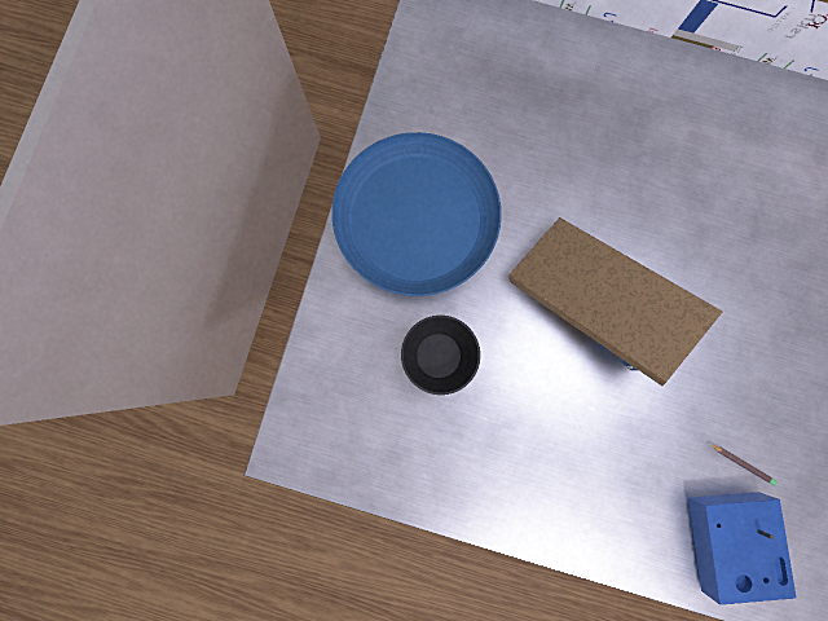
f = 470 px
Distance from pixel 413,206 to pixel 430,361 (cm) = 22.7
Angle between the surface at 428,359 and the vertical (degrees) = 90
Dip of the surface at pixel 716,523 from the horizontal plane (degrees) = 2
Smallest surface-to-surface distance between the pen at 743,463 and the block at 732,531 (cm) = 1.7
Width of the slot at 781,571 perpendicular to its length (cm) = 1.3
